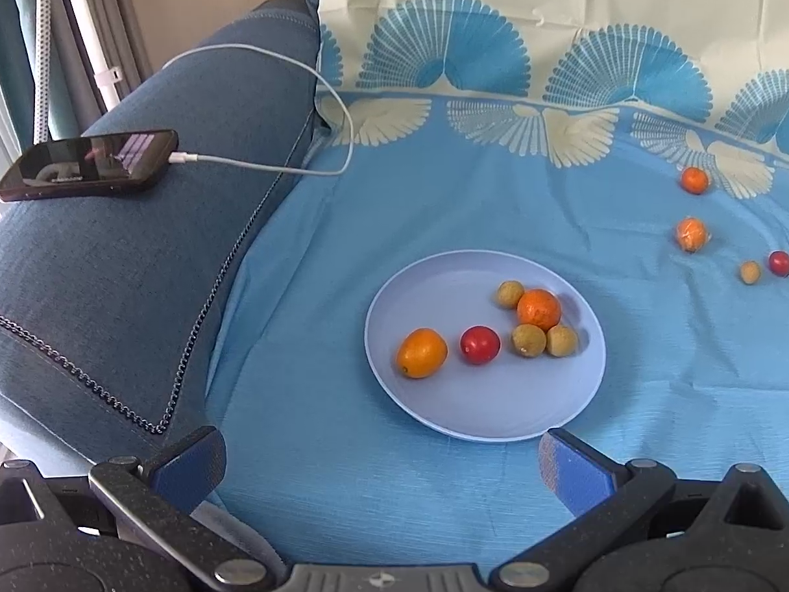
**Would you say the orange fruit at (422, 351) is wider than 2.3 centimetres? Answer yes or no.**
Yes

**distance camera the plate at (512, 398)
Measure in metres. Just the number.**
0.364

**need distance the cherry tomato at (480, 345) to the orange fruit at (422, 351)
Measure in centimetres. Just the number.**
4.7

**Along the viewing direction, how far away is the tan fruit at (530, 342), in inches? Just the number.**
14.9

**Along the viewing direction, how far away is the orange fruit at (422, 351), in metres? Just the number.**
0.367

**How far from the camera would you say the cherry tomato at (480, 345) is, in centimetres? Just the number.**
37.6

